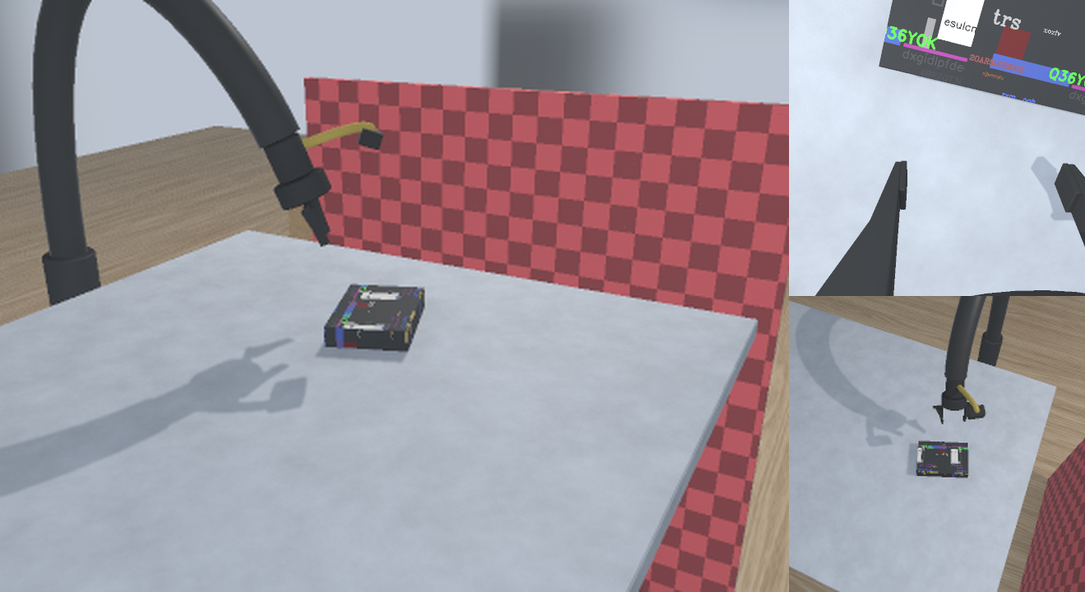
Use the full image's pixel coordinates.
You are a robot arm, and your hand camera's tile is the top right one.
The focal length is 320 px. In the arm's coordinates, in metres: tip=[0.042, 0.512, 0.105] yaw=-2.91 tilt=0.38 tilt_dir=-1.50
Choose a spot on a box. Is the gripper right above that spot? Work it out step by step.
Box: pixel (1023, 7)
Going straight down, the gripper lands at: (946, 101)
Gap right in the image ≈ 0.044 m
Gap up in the image ≈ 0.070 m
Image right, in the arm's axes = (cos(yaw), sin(yaw)) = (cos(-2.91), sin(-2.91)) = (-0.973, -0.230)
Image up, in the arm's axes = (-sin(yaw), cos(yaw)) = (0.230, -0.973)
Move = gap right * image right + gap up * image up = 0.044 * (-0.973, -0.230) + 0.070 * (0.230, -0.973) = (-0.027, -0.078) m
Target = tip + move = (0.042, 0.512) + (-0.027, -0.078) = (0.015, 0.434) m
Distance to move = sqrt((-0.027)^2 + (-0.078)^2) = 0.083 m
Lined up (within 0.02 m)? 0.083 >= 0.02, so no
